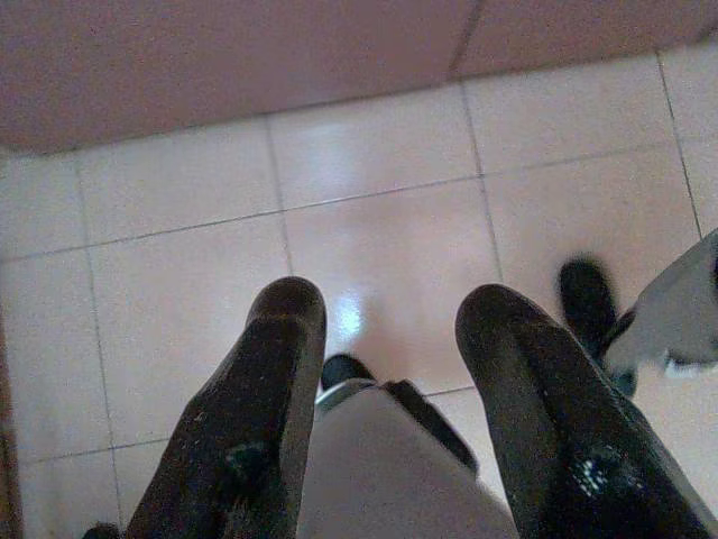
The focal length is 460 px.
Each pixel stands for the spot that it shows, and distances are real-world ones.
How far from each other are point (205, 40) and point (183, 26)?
0.03 metres

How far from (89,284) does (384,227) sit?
0.44m

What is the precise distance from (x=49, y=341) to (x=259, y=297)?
0.72 meters

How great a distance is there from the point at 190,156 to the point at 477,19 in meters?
0.43

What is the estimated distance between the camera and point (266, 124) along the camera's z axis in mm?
663

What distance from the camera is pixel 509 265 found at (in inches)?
25.45

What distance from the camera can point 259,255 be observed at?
2.144 feet

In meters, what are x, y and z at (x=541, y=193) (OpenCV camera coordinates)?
(0.260, -0.108, 0.652)

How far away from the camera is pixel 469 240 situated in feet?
2.12

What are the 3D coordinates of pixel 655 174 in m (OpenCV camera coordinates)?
(0.426, -0.135, 0.650)

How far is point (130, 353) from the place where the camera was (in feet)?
2.14

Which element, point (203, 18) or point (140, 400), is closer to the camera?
point (203, 18)

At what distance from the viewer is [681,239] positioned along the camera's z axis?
64.2 cm

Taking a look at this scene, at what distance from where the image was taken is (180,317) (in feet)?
2.14

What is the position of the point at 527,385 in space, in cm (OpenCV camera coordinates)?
(2.5, 1.8, 6.9)

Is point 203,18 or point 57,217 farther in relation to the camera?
point 57,217

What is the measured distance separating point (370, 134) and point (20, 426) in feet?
2.16

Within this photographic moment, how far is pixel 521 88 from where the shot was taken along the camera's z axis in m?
0.66

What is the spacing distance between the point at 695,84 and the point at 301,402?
822 mm

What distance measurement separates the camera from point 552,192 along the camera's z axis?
0.65m
